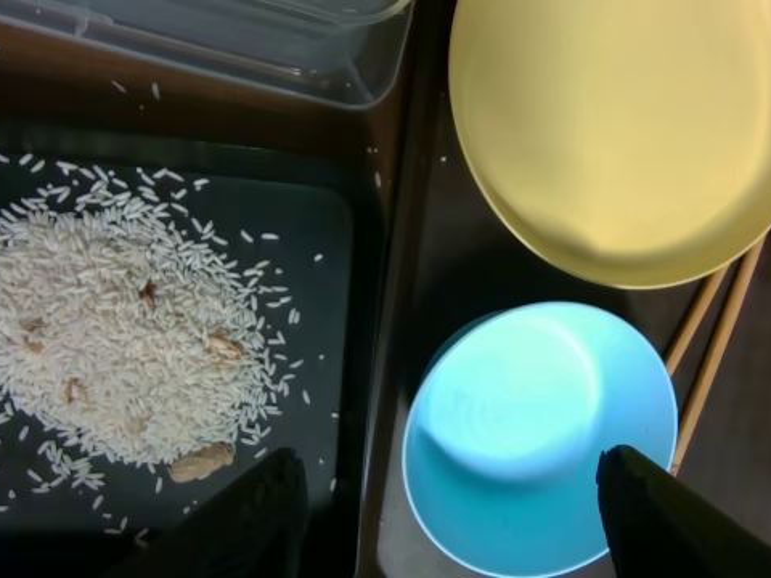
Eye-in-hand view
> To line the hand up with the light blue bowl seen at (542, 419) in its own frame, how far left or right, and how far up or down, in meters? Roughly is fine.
Move 0.05 m to the right and 0.10 m down.
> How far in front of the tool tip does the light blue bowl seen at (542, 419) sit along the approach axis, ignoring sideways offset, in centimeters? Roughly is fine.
Roughly 14 cm ahead of the tips.
